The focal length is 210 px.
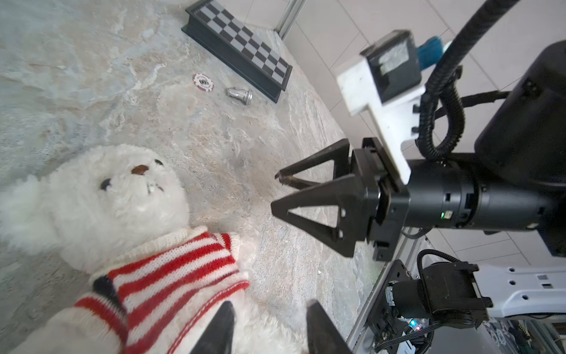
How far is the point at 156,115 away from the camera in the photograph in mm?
321

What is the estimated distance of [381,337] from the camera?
363 millimetres

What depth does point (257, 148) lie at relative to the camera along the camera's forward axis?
0.419m

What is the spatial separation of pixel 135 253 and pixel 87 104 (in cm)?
23.2

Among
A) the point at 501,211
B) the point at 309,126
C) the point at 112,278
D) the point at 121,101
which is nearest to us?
the point at 112,278

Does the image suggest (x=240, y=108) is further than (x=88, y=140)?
Yes

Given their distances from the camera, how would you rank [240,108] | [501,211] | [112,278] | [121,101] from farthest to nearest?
[240,108]
[121,101]
[501,211]
[112,278]

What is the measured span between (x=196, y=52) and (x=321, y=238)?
0.452 m

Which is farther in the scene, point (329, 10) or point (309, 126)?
point (329, 10)

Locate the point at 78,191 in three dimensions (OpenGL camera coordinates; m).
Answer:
(-0.169, -0.011, -0.159)

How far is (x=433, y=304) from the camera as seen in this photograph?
0.346 metres

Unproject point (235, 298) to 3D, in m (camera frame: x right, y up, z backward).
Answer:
(-0.044, -0.103, -0.180)

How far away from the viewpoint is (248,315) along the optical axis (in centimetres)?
19.5

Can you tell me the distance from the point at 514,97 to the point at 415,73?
60 millimetres

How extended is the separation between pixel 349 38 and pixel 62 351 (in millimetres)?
800

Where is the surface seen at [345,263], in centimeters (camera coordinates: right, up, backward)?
(12.4, -16.3, -41.5)

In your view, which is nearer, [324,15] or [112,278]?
[112,278]

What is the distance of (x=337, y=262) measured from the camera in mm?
402

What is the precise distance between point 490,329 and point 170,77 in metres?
1.039

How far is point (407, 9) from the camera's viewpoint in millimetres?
568

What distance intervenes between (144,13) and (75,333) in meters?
0.509

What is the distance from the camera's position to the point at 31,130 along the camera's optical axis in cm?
21.9

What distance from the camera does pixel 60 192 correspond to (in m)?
0.157
